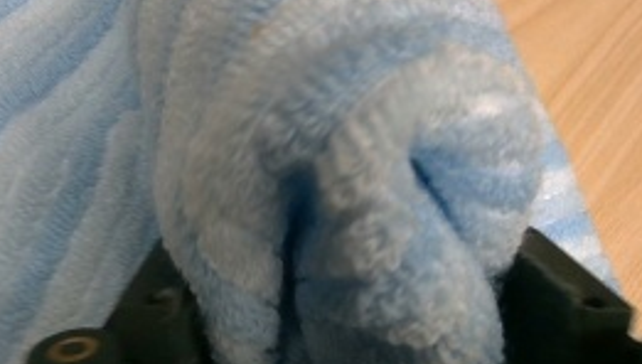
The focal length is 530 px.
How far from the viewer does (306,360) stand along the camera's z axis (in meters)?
0.081

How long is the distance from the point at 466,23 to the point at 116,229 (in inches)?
3.04

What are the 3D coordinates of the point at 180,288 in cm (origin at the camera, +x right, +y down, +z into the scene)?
(-2.1, 1.6, 7.8)

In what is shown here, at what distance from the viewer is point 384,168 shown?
6.9 centimetres

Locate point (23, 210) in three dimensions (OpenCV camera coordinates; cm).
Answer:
(-7.0, 0.7, 12.1)

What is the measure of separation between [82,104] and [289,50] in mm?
76

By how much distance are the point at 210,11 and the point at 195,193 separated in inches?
1.15

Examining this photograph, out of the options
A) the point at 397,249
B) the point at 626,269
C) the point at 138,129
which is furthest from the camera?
the point at 626,269

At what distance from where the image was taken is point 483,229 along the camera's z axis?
3.15 inches

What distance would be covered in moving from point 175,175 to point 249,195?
0.61 inches

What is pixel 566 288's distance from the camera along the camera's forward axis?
3.00 inches

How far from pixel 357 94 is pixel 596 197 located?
15.0 centimetres

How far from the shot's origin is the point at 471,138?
0.074 metres

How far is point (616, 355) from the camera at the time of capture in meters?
0.072

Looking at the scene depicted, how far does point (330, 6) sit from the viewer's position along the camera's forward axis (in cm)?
7.7

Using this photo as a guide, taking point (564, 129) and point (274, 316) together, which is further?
point (564, 129)

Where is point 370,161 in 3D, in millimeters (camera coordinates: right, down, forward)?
(6, -3, 69)

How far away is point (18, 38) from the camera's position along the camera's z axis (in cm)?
13.2

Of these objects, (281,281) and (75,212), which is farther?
(75,212)

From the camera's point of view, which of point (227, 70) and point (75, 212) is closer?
point (227, 70)

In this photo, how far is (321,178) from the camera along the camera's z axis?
0.229 feet

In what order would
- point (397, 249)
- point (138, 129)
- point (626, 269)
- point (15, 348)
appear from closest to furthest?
point (397, 249) < point (15, 348) < point (138, 129) < point (626, 269)
